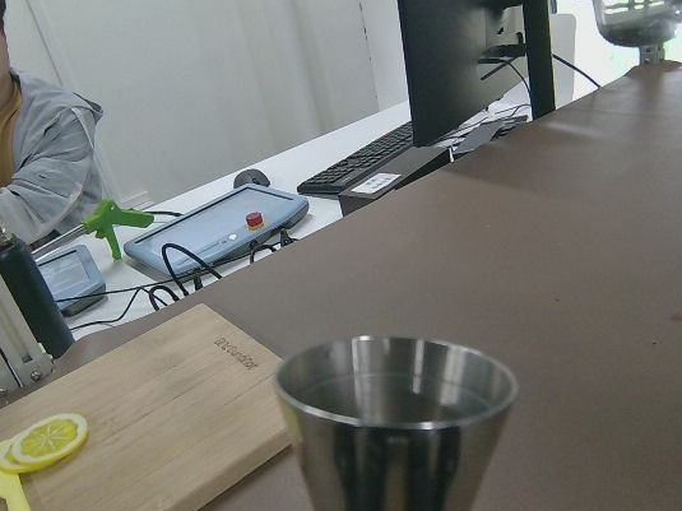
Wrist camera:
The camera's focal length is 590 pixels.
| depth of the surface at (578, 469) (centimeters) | 37.4 |
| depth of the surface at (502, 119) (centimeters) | 129.0 |
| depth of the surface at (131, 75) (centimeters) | 245.6 |
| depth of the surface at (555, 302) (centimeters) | 53.5 |
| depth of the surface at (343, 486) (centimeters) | 10.3 |
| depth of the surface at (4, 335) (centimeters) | 56.0 |
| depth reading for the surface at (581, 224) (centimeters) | 65.3 |
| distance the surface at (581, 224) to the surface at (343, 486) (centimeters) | 61.5 |
